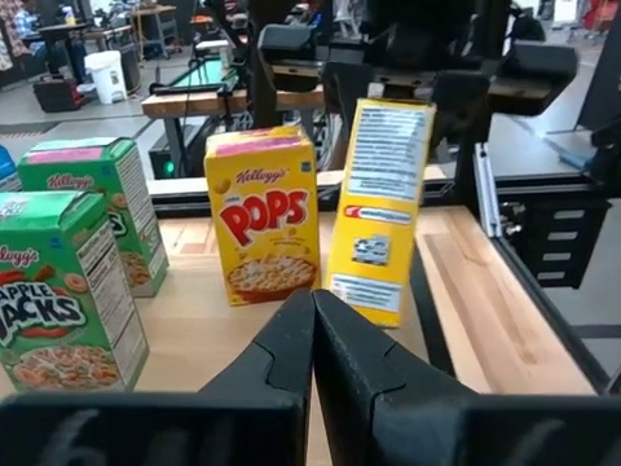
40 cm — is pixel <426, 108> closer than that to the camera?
yes

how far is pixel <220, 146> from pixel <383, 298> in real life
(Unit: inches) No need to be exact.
5

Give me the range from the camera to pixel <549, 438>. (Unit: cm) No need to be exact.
4

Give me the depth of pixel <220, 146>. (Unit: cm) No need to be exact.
25

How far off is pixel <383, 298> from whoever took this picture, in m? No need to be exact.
0.22

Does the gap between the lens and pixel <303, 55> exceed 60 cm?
no

